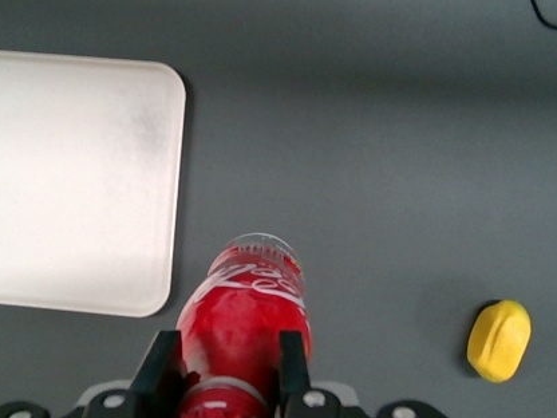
further back: the glossy red coke bottle at pixel (247, 331) or the spot at pixel (58, 336) - the spot at pixel (58, 336)
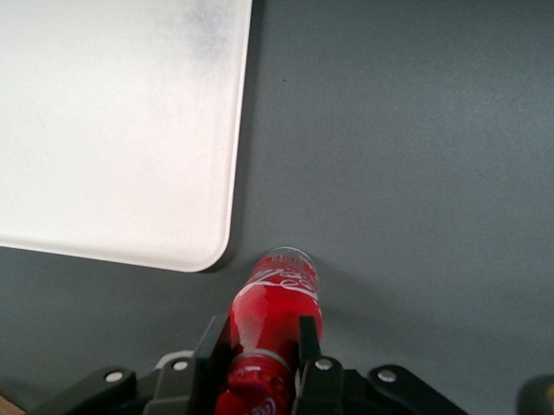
further back: the spot at pixel (341, 265) or the bottle at pixel (277, 310) - the spot at pixel (341, 265)
